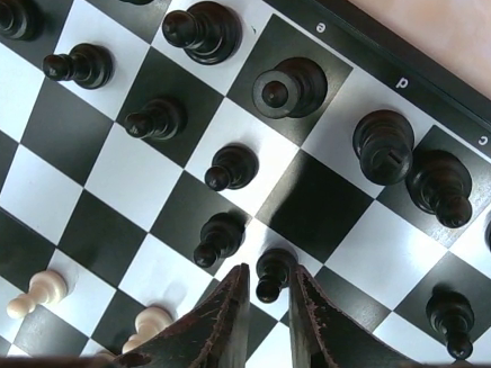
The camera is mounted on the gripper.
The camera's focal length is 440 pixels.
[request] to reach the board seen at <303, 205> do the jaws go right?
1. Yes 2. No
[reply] 1
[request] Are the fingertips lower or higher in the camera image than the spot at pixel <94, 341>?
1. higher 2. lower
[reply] 1
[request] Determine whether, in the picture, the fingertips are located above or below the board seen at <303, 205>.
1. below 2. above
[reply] 1
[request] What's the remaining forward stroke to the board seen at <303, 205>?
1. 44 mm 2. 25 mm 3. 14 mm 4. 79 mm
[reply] 2
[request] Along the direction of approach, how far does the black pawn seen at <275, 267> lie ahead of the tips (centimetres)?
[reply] 0.6 cm
